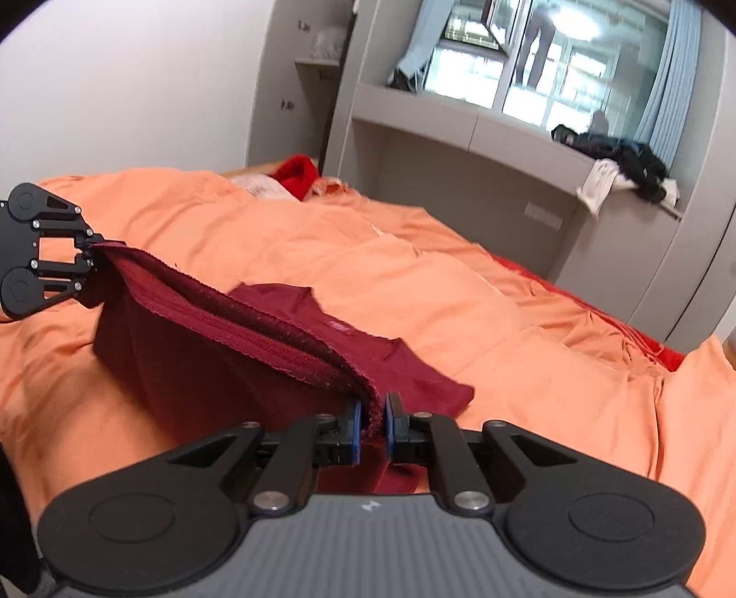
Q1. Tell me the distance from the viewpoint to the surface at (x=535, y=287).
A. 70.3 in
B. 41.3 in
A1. B

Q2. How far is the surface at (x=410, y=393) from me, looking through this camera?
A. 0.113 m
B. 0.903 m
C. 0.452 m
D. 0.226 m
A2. C

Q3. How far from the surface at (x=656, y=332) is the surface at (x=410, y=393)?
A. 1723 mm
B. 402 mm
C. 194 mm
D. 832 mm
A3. A

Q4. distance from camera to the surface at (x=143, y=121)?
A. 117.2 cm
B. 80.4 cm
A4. A

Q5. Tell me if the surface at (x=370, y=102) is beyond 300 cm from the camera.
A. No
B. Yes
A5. A

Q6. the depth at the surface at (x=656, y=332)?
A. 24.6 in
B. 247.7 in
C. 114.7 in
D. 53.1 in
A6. D

